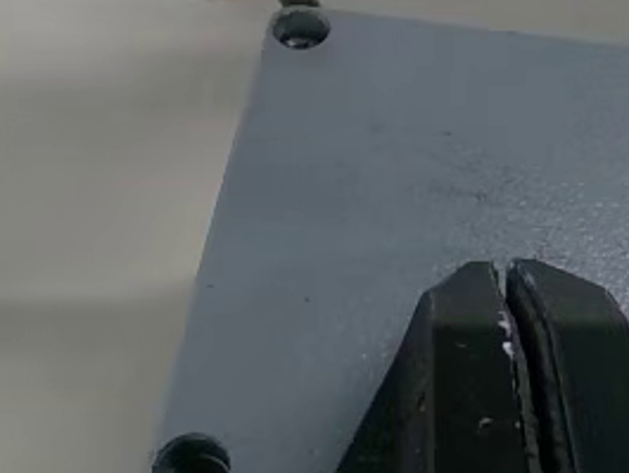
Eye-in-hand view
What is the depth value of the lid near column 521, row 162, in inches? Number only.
4.5

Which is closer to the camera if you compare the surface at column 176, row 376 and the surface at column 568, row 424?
surface at column 568, row 424

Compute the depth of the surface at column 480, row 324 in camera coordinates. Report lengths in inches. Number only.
3.4

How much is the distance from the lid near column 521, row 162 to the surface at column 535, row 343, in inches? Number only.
1.4

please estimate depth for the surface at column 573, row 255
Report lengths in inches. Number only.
4.1

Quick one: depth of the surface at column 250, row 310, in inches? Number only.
4.1

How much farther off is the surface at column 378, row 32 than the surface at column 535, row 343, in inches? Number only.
1.6

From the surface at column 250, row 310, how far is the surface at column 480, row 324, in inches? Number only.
1.1

